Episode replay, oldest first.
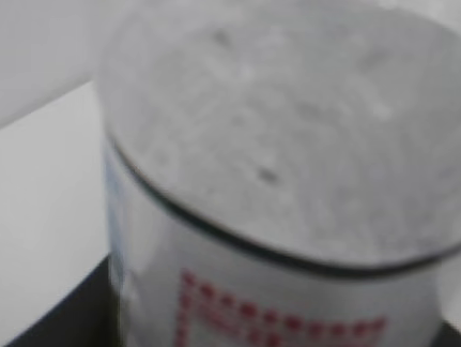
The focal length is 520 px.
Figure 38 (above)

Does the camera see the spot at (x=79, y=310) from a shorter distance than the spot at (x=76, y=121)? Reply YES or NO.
YES.

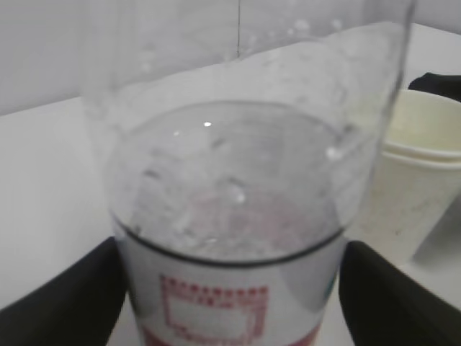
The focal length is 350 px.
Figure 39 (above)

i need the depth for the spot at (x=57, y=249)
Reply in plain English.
The z-distance from the camera to the spot at (x=57, y=249) is 8 in.

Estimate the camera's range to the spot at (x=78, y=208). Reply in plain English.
The spot at (x=78, y=208) sits 9 in from the camera.

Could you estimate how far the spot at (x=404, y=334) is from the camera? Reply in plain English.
The camera sees the spot at (x=404, y=334) at a depth of 3 in.

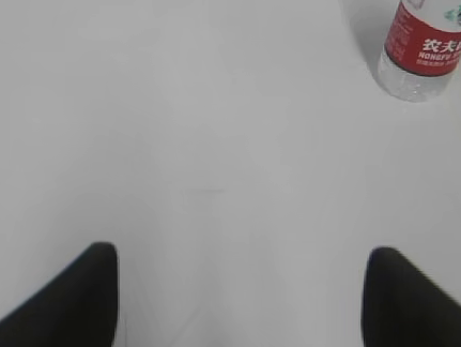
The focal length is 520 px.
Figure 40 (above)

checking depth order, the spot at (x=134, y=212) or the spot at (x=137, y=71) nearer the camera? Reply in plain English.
Between the spot at (x=134, y=212) and the spot at (x=137, y=71), the lens is nearest to the spot at (x=134, y=212).

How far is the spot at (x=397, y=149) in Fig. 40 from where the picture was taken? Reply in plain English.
From where the picture was taken, the spot at (x=397, y=149) in Fig. 40 is about 17 in away.

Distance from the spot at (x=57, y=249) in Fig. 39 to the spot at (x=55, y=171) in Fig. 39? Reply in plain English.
The vector from the spot at (x=55, y=171) in Fig. 39 to the spot at (x=57, y=249) in Fig. 39 has a length of 3 in.

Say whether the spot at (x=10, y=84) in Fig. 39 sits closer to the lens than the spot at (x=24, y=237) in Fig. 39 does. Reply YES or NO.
NO.

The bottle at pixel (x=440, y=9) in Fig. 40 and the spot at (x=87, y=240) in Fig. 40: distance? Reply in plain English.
The bottle at pixel (x=440, y=9) in Fig. 40 and the spot at (x=87, y=240) in Fig. 40 are 12 in apart.

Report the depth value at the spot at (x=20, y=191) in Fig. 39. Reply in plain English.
The range from the camera to the spot at (x=20, y=191) in Fig. 39 is 9 in.

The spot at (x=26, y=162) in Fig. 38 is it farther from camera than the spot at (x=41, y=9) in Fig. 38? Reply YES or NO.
NO.

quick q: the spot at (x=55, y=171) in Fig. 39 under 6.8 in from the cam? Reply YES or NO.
NO.

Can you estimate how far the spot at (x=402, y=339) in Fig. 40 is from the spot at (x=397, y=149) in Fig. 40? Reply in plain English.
From the spot at (x=397, y=149) in Fig. 40 to the spot at (x=402, y=339) in Fig. 40 it is 14 in.

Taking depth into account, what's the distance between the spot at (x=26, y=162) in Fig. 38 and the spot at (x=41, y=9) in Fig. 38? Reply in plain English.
The estimated distance from the spot at (x=41, y=9) in Fig. 38 to the spot at (x=26, y=162) in Fig. 38 is 5 in.

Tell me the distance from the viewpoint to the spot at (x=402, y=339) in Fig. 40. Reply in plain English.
By my estimate, the spot at (x=402, y=339) in Fig. 40 is 4 in from the camera.

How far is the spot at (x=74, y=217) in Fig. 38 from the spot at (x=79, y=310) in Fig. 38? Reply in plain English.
The spot at (x=79, y=310) in Fig. 38 lies at a distance from the spot at (x=74, y=217) in Fig. 38 of about 8 in.

